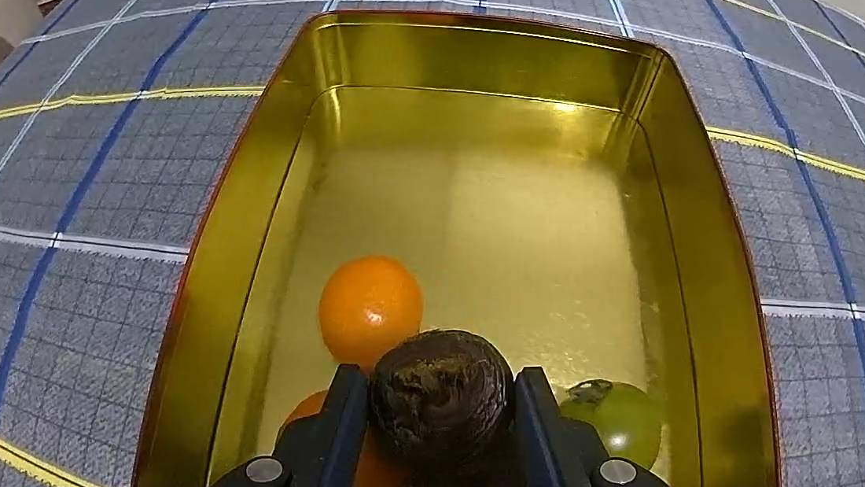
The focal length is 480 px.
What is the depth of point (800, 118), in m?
0.259
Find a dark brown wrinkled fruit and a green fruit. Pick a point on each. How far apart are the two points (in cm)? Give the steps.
Dark brown wrinkled fruit: pixel (442, 407), depth ≈ 10.7 cm
Green fruit: pixel (625, 414), depth ≈ 12.8 cm
Difference across the image ≈ 5.5 cm
Depth difference = 12.8 - 10.7 = 2.1 cm
Total distance = sqrt(difference across the image^2 + depth difference^2) = sqrt(5.5^2 + 2.1^2) = 5.9 cm
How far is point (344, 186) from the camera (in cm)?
21.0
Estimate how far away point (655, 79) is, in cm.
21.0
